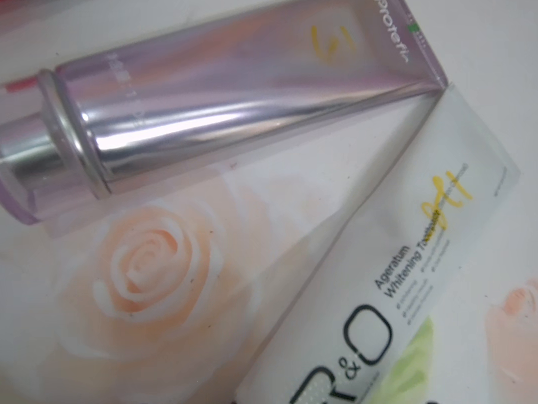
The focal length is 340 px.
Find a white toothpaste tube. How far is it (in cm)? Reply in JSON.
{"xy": [356, 316], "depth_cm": 10.7}
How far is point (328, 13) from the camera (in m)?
0.126
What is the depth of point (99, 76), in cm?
9.7
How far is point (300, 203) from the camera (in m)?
0.121
